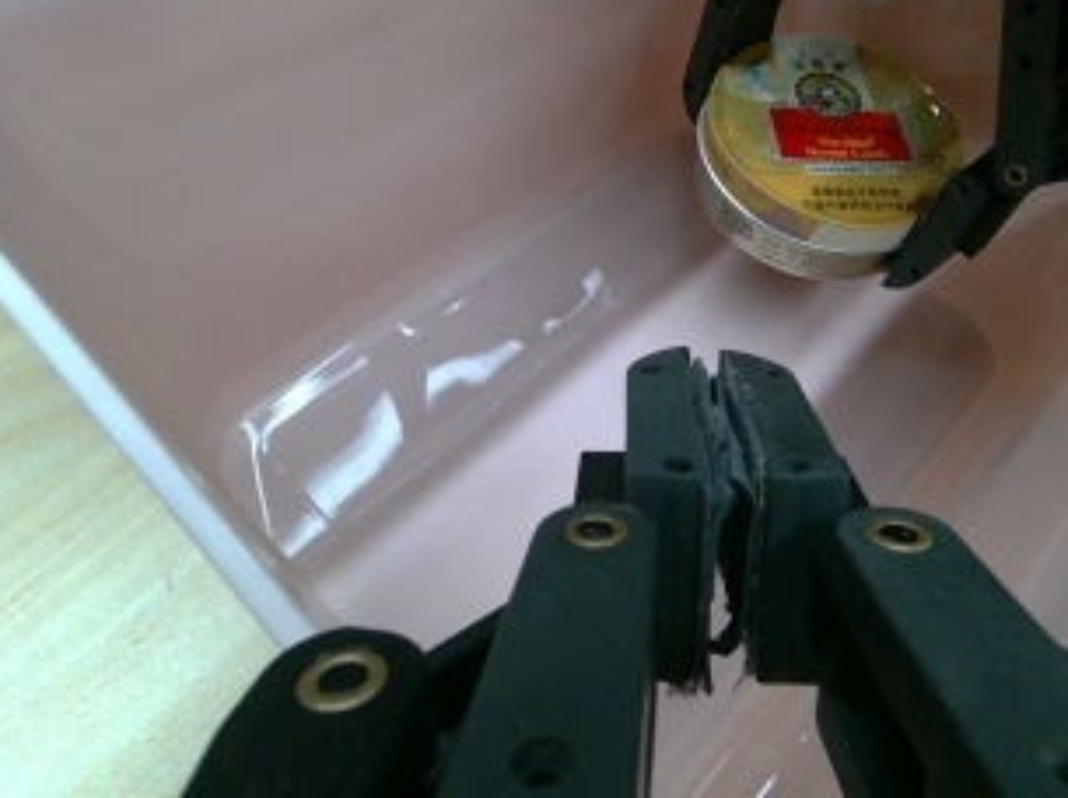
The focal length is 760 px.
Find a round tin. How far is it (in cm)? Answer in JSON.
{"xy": [828, 134], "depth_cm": 19.5}
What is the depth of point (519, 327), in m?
0.232
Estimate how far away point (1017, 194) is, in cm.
16.4
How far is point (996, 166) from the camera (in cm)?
16.3
